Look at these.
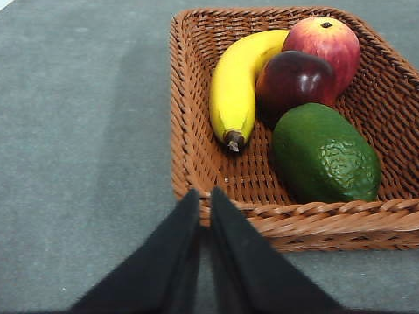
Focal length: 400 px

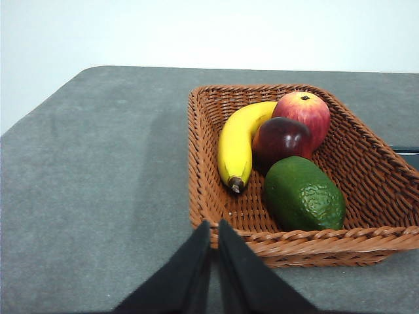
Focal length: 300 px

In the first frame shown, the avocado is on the right.
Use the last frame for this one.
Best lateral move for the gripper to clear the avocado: left.
